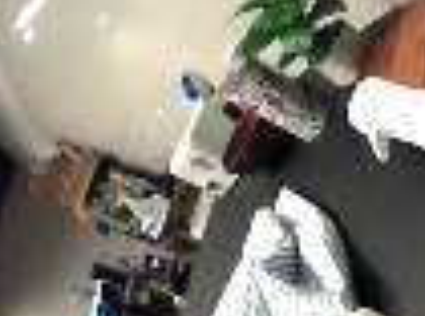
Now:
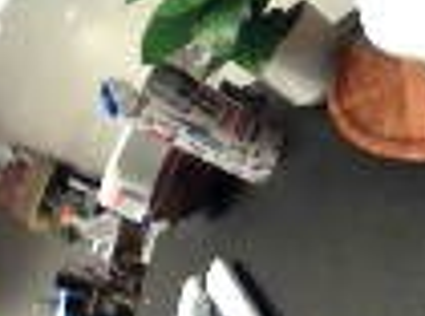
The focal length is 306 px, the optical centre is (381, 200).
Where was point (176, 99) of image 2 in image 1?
[260, 80]
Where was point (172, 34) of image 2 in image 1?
[262, 38]
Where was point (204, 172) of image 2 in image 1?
[271, 135]
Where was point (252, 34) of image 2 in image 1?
[316, 41]
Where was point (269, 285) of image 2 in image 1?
[329, 201]
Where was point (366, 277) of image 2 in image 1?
[383, 170]
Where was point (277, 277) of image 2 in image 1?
[328, 188]
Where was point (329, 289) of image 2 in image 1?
[362, 182]
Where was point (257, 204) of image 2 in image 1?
[311, 153]
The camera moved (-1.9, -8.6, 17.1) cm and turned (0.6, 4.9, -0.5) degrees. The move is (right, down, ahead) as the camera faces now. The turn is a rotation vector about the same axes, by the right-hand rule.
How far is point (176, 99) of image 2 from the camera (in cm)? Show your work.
Match in image 1: (260, 80)
Lens distortion: too large to triangulate
Depth by eye ≈ 26.8 cm
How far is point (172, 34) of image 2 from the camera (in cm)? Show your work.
Match in image 1: (262, 38)
Lens distortion: too large to triangulate
Depth by eye ≈ 24.1 cm
